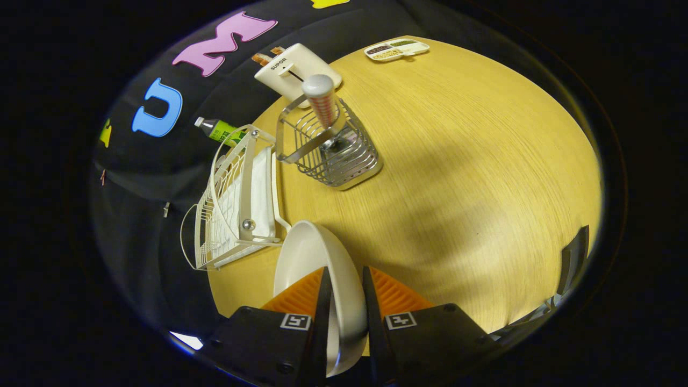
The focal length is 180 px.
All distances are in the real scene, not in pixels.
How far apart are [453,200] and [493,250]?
0.068 m

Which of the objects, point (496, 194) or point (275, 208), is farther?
point (275, 208)

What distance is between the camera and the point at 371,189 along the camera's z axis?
0.199 m

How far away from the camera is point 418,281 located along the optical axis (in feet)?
0.461

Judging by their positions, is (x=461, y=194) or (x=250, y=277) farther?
(x=250, y=277)

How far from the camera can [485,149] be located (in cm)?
13.4

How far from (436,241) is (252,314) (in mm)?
155

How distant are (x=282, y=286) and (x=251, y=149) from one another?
25.4cm

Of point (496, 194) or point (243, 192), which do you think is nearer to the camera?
point (496, 194)

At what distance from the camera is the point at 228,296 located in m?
0.348

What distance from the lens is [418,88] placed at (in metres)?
0.200

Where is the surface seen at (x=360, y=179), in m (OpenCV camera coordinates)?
(0.013, -0.027, 0.195)

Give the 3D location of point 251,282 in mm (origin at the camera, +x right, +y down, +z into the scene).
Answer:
(-201, 196, 287)

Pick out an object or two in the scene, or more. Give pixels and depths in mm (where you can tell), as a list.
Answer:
- paper cup [323, 104]: 78 mm
- wire basket [336, 152]
- white dish rack [236, 199]
- white plate [317, 264]
- tabletop [457, 161]: 150 mm

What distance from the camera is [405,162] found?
0.603ft

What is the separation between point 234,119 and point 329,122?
719 mm

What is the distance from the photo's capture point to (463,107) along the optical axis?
15.6 centimetres

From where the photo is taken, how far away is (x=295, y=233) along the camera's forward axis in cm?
20.5
